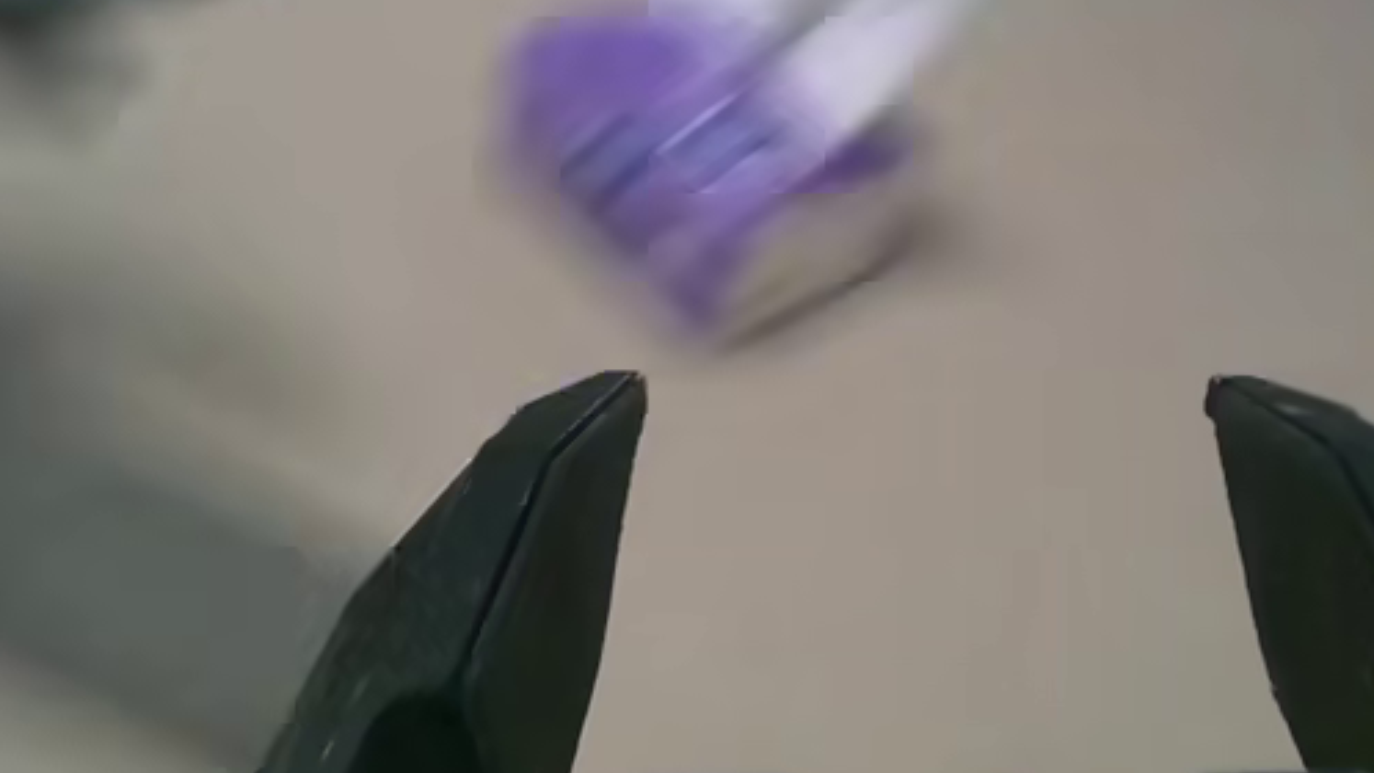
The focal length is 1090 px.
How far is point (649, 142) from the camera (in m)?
0.369
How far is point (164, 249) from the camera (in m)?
0.345
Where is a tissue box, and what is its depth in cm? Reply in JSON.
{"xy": [655, 117], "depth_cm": 36.9}
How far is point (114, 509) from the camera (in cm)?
27.7
